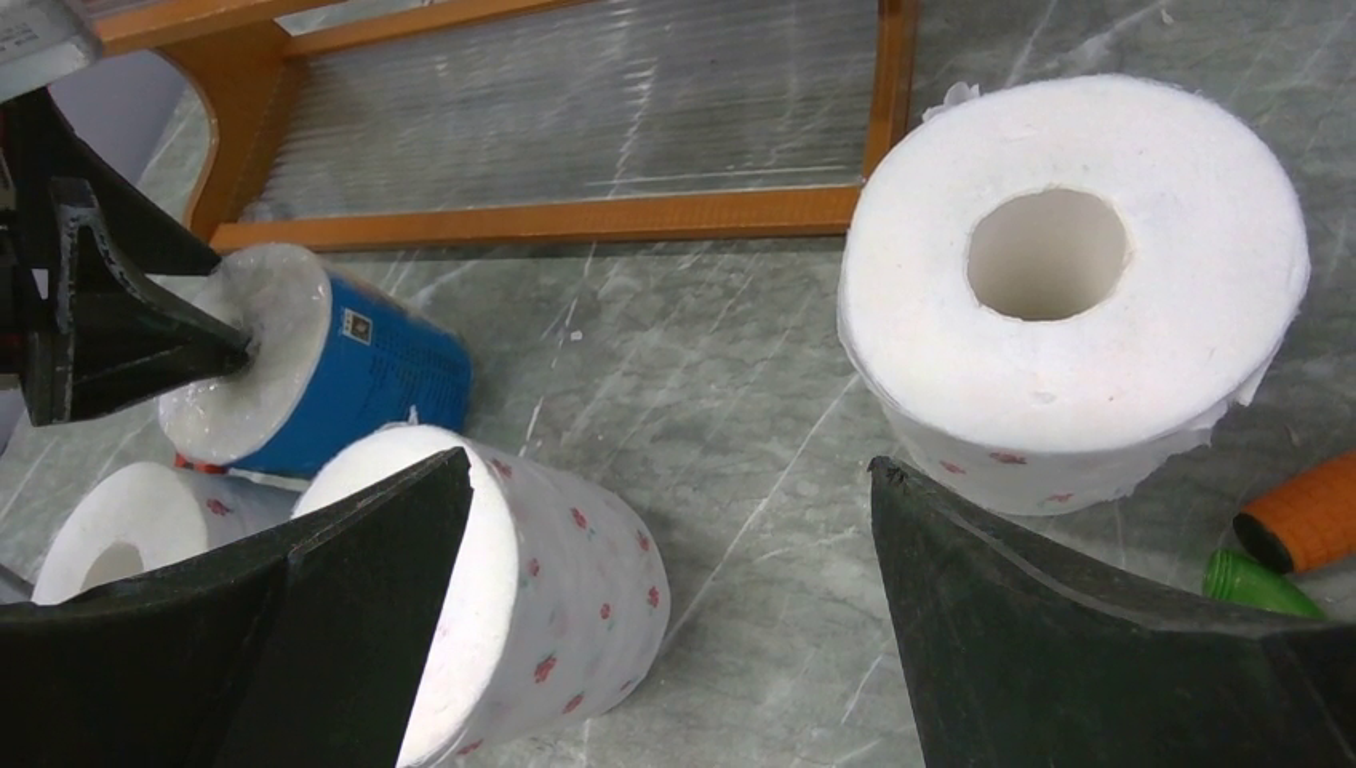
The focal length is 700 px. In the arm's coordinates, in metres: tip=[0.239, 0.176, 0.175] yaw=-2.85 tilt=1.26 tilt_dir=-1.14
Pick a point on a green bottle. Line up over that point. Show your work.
Green bottle: pixel (1240, 583)
Spot straight below the gripper: (836, 551)
Error right in the image ≈ 0.134 m
Error up in the image ≈ -0.018 m
Image right, in the arm's axes = (cos(yaw), sin(yaw)) = (cos(-2.85), sin(-2.85)) = (-0.958, -0.287)
Image up, in the arm's axes = (-sin(yaw), cos(yaw)) = (0.287, -0.958)
Move = error right × image right + error up × image up = 0.134 × (-0.958, -0.287) + (-0.018) × (0.287, -0.958) = (-0.134, -0.021) m
Target = tip + move = (0.239, 0.176) + (-0.134, -0.021) = (0.105, 0.155) m
Length of the move = √((-0.134)² + (-0.021)²) = 0.136 m
Lined up to begin with (within 0.02 m)? 0.136 ≥ 0.02, so no
